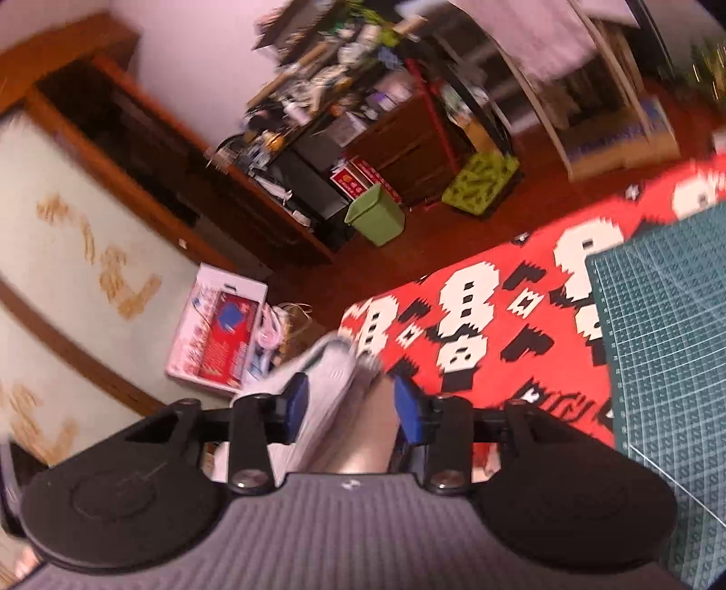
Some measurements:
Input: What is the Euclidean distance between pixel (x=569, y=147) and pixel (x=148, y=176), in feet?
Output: 9.4
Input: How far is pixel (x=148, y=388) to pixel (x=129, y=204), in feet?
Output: 2.8
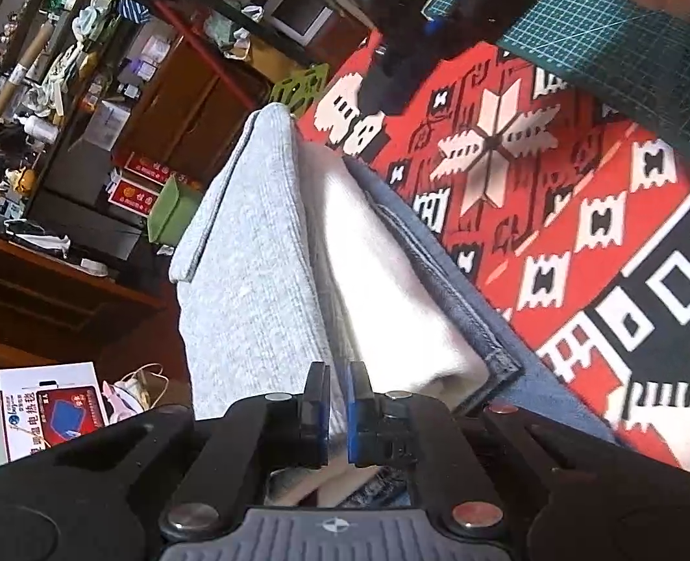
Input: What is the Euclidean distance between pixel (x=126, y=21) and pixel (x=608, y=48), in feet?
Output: 5.3
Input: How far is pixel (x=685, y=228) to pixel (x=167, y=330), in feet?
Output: 6.0
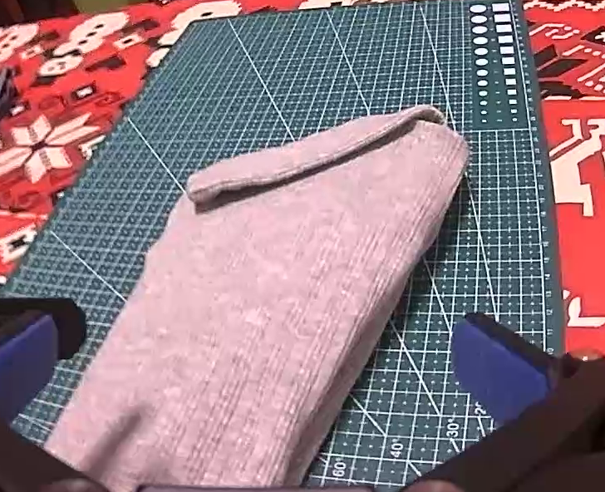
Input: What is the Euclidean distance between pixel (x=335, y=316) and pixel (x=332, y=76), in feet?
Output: 0.8
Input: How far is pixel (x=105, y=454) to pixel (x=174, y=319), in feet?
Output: 0.2
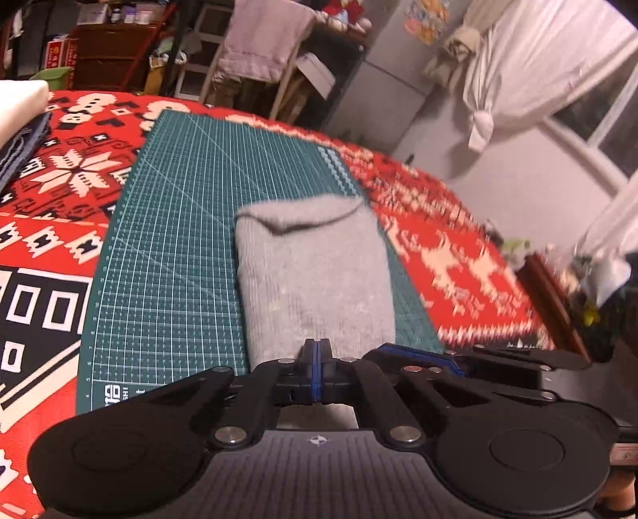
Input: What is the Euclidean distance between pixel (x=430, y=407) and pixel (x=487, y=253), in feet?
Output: 1.6
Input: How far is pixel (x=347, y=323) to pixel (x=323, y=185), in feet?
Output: 0.8
